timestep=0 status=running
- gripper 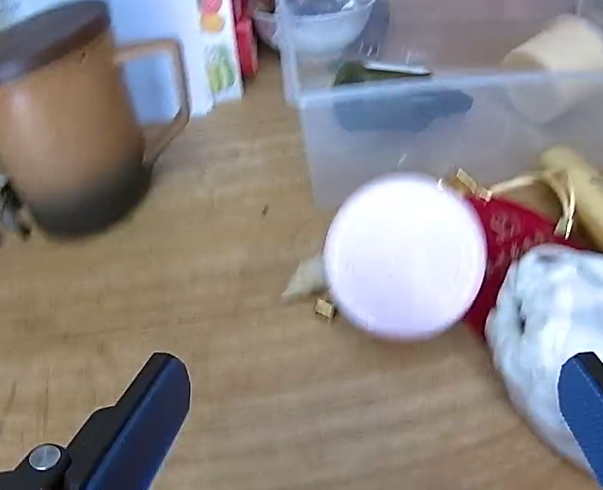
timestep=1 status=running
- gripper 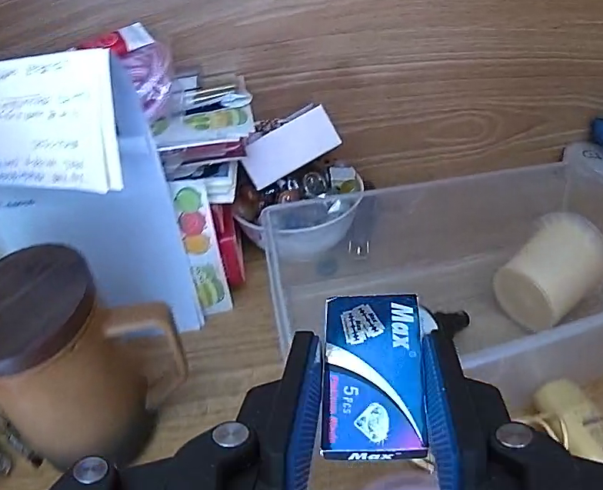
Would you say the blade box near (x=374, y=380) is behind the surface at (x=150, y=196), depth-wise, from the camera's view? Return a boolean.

False

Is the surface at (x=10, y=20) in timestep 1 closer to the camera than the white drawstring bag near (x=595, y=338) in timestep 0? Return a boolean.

False

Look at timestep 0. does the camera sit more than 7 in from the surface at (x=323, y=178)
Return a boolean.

True

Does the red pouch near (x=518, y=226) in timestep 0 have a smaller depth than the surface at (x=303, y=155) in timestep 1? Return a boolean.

True

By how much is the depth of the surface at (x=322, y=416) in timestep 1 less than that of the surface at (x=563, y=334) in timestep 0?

1 in

